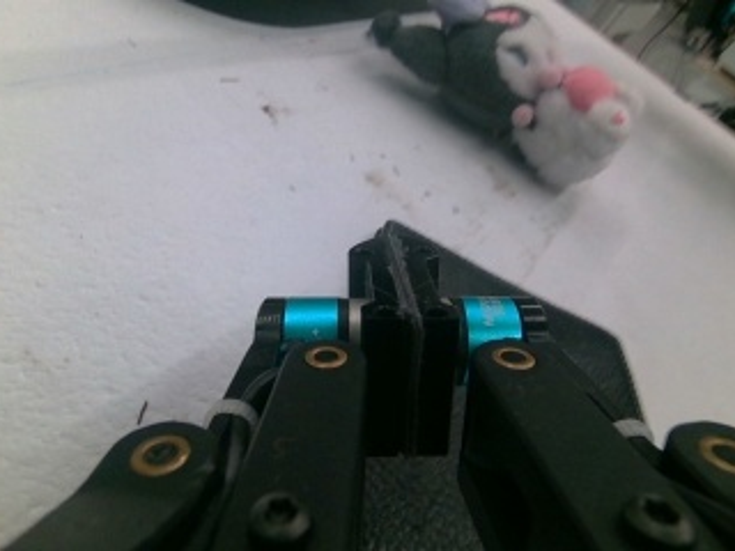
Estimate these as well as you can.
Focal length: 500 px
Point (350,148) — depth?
Roughly 0.212 meters.
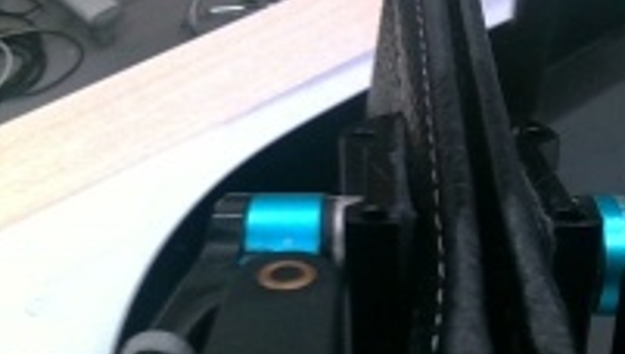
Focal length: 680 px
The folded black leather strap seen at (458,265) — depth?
Roughly 0.082 meters.
